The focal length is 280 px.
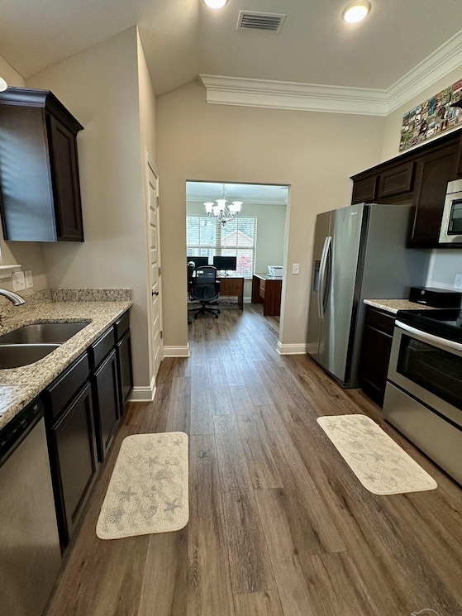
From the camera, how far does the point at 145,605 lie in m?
1.14

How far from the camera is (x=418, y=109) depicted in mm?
2926

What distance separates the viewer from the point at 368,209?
8.51 ft

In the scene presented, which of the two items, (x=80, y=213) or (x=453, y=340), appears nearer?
(x=453, y=340)

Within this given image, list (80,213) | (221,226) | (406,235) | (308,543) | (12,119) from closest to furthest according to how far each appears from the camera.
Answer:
(308,543)
(12,119)
(80,213)
(406,235)
(221,226)

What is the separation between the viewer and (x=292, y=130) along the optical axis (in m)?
3.33

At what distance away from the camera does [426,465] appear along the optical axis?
1.94 m

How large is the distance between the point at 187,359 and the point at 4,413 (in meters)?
2.83

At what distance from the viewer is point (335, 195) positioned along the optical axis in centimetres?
356

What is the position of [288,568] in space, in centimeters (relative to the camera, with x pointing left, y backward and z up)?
(-26, -130, -121)

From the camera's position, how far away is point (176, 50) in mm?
2442

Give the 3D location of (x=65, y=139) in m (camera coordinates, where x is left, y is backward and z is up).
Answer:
(1.21, -1.98, 1.23)

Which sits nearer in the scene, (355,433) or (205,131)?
(355,433)

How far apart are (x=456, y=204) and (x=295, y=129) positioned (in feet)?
6.77

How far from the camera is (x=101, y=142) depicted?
2.19 meters

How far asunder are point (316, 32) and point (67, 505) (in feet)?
12.1

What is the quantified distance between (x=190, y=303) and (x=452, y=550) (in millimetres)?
5631

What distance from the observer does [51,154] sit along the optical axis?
70.5 inches

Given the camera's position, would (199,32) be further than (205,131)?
No

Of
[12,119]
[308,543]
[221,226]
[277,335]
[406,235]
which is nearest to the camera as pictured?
[308,543]

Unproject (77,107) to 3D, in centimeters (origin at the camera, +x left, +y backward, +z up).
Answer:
(121, -214, 158)

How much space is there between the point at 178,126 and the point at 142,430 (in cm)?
319

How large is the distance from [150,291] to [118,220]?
67 cm
